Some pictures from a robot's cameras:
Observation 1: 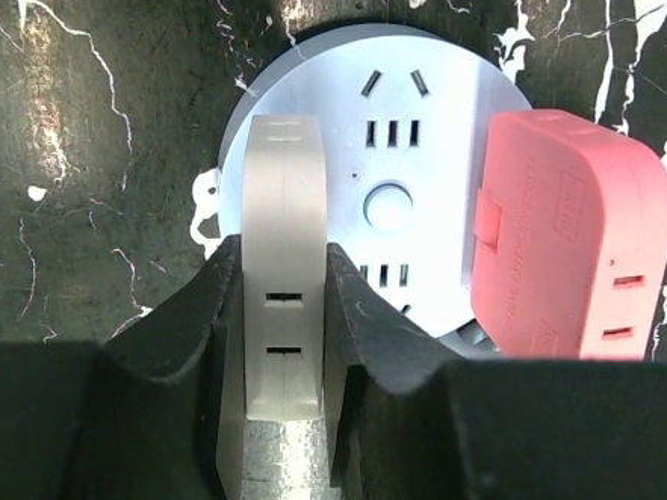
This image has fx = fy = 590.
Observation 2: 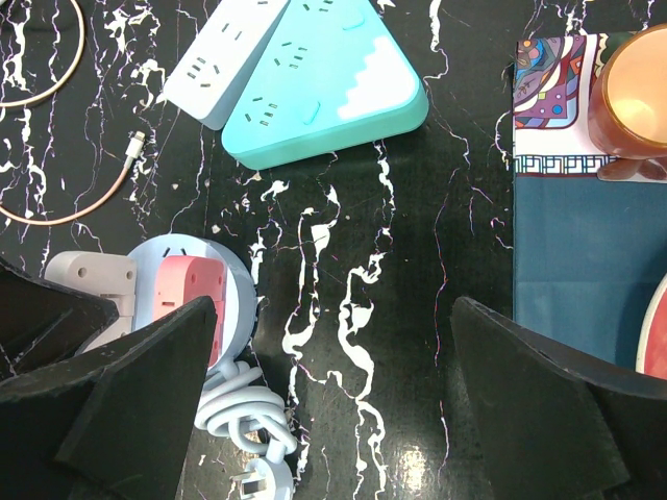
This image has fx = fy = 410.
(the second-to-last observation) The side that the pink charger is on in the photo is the right.
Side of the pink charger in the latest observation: left.
